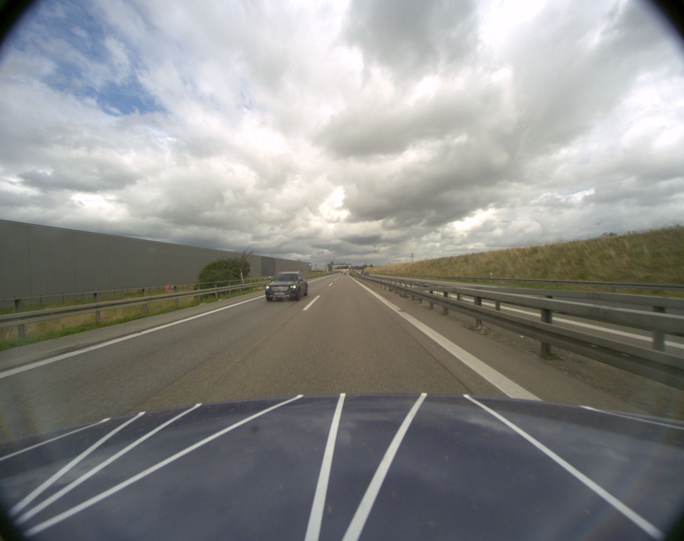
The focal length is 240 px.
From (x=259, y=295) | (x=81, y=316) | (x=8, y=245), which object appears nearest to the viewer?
(x=81, y=316)

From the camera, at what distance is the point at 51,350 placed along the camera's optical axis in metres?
5.88

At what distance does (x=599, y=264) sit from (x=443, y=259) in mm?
46246

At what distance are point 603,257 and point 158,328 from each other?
37997 mm

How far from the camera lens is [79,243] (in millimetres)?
54225

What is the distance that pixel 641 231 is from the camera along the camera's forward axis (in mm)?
25056

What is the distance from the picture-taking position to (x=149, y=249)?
72.6 m

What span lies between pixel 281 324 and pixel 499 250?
53000 mm

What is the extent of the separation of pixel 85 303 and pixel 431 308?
46.3m

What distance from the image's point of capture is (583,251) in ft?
94.2

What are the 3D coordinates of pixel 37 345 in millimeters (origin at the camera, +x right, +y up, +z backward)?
(-8071, -1890, -6330)

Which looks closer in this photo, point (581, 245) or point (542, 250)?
point (581, 245)

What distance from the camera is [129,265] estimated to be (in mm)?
66620

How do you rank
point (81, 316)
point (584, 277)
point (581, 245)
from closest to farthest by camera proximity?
point (81, 316) < point (584, 277) < point (581, 245)

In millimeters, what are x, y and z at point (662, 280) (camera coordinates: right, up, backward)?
(24855, -557, -18713)

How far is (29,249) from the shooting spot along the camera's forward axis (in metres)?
45.6

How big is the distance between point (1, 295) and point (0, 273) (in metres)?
3.98

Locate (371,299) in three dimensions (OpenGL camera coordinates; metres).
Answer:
(1.68, -1.55, -14.35)

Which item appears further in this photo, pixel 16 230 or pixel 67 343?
pixel 16 230

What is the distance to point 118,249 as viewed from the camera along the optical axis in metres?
63.0

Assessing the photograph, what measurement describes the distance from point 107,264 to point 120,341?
248 feet

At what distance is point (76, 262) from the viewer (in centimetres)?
5348

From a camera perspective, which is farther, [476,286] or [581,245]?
[581,245]
